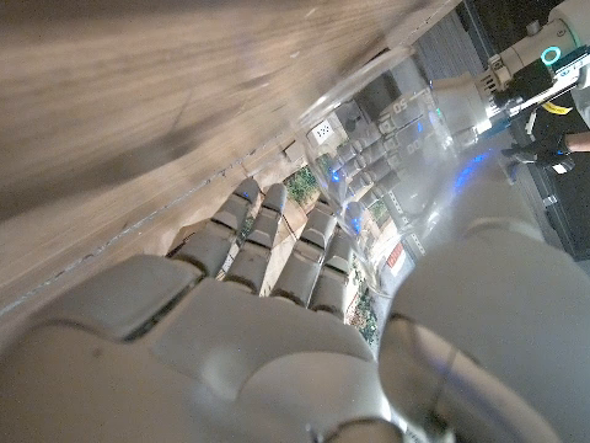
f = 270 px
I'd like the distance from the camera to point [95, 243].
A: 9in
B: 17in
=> A
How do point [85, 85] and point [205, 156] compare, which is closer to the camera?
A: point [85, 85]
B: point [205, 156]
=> A
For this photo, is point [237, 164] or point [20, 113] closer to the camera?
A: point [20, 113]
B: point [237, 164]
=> A
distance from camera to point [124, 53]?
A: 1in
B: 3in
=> B
